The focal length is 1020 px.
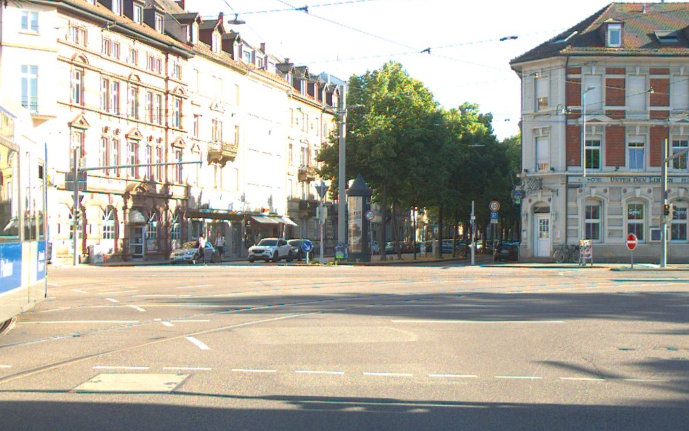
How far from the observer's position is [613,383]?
1038 centimetres

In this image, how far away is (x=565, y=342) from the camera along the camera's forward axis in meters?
13.9

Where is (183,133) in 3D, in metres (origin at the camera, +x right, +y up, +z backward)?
(-11.89, 5.76, -75.77)

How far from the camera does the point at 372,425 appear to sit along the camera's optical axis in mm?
7872

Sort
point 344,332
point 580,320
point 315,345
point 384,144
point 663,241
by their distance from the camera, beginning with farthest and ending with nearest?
point 384,144, point 663,241, point 580,320, point 344,332, point 315,345

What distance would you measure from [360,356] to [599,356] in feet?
9.68

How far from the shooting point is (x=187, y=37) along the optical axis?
7687 centimetres

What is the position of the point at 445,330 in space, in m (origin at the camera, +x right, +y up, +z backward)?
(1.50, -1.63, -15.20)

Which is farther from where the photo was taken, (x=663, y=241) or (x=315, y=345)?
(x=663, y=241)

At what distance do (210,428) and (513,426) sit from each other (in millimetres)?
2355

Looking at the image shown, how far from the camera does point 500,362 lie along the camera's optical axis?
11.9m

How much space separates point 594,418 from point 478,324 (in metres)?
7.86

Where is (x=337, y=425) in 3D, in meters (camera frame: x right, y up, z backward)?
(-0.05, -1.52, -7.77)

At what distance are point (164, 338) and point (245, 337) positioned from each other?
3.59 ft

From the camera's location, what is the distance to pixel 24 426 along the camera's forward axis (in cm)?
742

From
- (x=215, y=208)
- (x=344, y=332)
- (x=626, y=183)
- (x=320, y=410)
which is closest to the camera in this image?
(x=320, y=410)

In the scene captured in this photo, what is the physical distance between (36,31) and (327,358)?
2136 inches

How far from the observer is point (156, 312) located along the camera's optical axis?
18043 millimetres

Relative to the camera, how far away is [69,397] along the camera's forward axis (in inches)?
342

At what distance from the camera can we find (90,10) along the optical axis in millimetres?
62020

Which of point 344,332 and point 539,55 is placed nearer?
point 344,332

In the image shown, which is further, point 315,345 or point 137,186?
point 137,186

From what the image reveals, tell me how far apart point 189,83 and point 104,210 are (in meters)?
15.5
